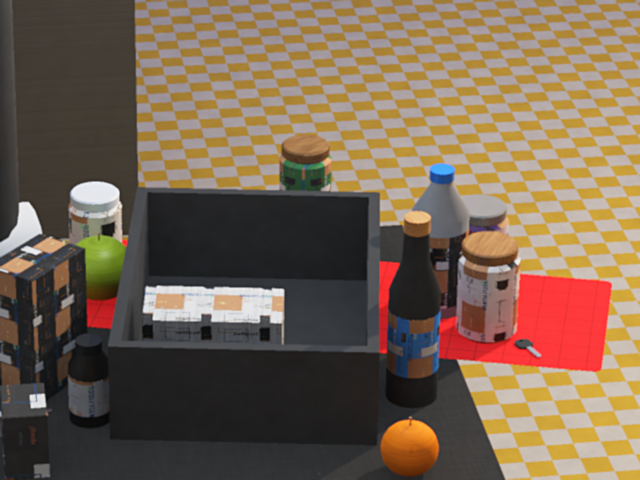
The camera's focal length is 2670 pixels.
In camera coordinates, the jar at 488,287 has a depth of 10.4ft.
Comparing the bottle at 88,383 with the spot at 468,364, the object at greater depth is the spot at 468,364.
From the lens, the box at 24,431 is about 9.5ft away.
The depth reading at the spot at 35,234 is 10.3ft.
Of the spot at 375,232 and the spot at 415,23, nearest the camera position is the spot at 375,232.
